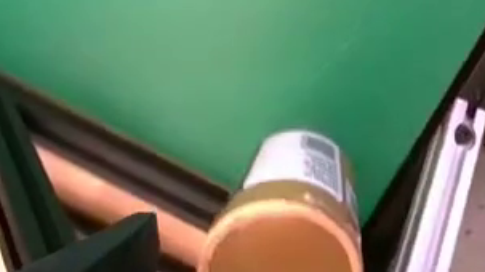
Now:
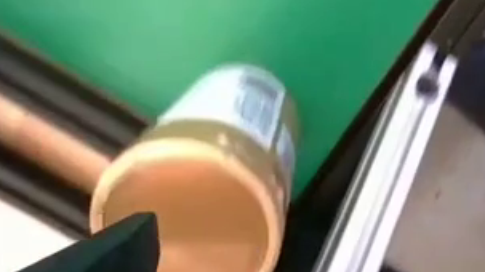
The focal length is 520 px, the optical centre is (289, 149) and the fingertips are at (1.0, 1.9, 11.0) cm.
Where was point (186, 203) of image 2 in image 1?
[280, 256]
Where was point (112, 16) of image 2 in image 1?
[186, 99]
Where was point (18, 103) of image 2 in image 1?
[118, 184]
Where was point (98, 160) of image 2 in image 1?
[192, 232]
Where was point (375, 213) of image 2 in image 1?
[432, 251]
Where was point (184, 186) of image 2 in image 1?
[278, 241]
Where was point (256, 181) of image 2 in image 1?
[340, 230]
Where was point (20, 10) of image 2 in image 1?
[104, 97]
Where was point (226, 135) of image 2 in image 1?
[308, 191]
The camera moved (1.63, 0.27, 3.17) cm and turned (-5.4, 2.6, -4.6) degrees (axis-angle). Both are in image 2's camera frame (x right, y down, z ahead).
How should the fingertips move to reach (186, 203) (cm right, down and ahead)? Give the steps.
Same point in image 1: (280, 256)
Lens distortion: small
Without the rotation = (280, 256) rotated by (5.4, -2.6, 4.6) degrees = (250, 204)
Shift in x = 250 - 186 = 64 px
Pixels from centre = 250 - 289 = -39 px
Depth = (focal length * move right - pixels from centre * move ahead) / shift = (520 * 1.63 - (-39) * 3.17) / 64 = (847.6 - (-123.63)) / 64 = 971.23 / 64 = 15.2 cm
Right of the camera = (x - centre x) * depth / focal length = (186 - 289) * 15.2 / 520 = -3.0 cm
Down from the camera = (y - centre y) * depth / focal length = (203 - 149) * 15.2 / 520 = 1.6 cm
From the fingertips = (right, down, depth) - fingertips = (-3.0, 1.6, 15.2) - (1.0, 1.9, 11.0) = (-4.0, -0.3, 4.2) cm
Between the fingers? no
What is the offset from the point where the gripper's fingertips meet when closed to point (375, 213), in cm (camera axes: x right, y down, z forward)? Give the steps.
Same point in image 1: (432, 251)
Lens distortion: small
Without the rotation = (432, 251) rotated by (5.4, -2.6, 4.6) degrees = (399, 210)
Shift in x = 399 - 375 = 24 px
Pixels from centre = 399 - 289 = 110 px
Depth = (focal length * move right - pixels from centre * move ahead) / shift = (520 * 1.63 - 110 * 3.17) / 24 = (847.6 - 348.7) / 24 = 498.9 / 24 = 20.8 cm
Right of the camera = (x - centre x) * depth / focal length = (375 - 289) * 20.8 / 520 = 3.4 cm
Down from the camera = (y - centre y) * depth / focal length = (213 - 149) * 20.8 / 520 = 2.6 cm
From the fingertips = (right, down, depth) - fingertips = (3.4, 2.6, 20.8) - (1.0, 1.9, 11.0) = (2.4, 0.7, 9.8) cm
Between the fingers? no
